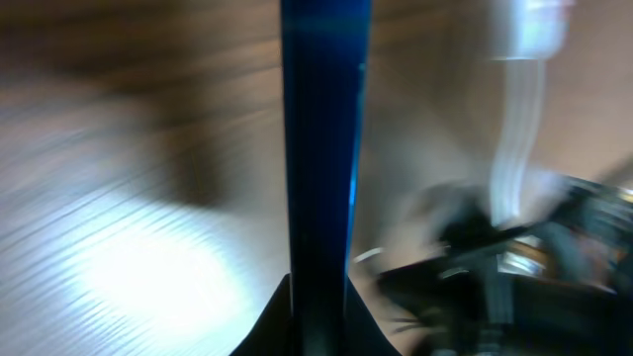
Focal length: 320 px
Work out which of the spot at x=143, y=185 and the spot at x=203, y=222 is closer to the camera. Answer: spot at x=143, y=185
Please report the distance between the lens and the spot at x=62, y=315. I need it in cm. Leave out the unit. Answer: 14.3
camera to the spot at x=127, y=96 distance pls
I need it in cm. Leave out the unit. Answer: 13.7
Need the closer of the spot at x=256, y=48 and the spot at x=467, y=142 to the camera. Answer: spot at x=256, y=48
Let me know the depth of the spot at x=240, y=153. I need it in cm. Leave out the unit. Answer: 18.1
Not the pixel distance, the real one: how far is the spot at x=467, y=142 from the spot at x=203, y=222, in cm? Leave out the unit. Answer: 31.9
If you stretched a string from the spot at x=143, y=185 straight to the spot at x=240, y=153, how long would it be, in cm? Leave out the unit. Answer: 5.2
